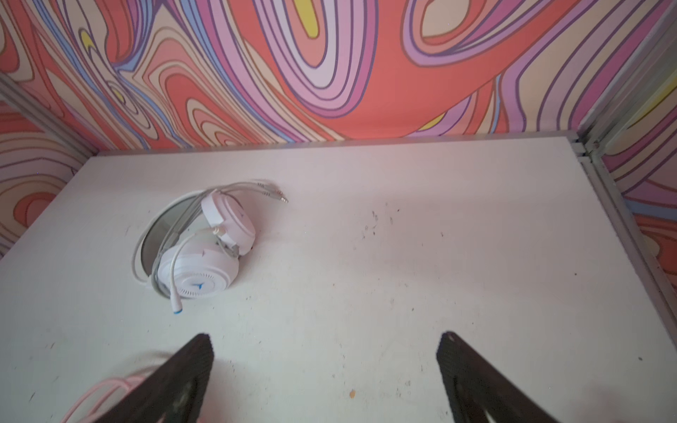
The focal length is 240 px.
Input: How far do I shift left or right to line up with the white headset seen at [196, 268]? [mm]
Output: left 158
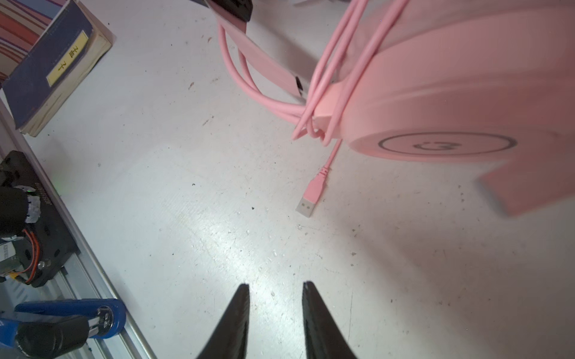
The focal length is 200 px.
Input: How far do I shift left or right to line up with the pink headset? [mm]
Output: right 57
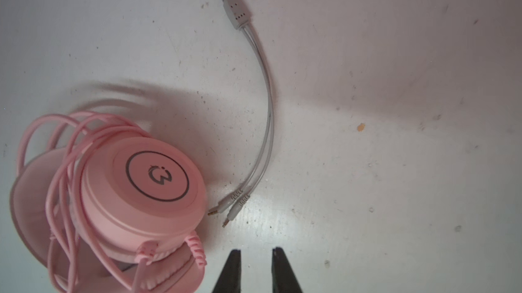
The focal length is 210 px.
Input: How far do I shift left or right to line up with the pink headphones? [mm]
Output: left 92
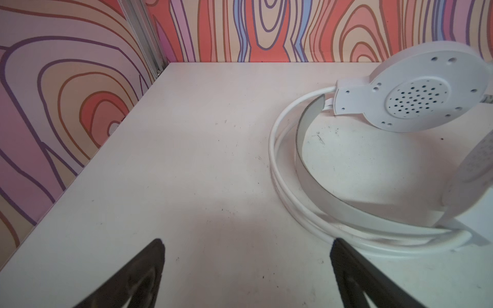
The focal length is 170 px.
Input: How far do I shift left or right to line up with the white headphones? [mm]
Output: right 186
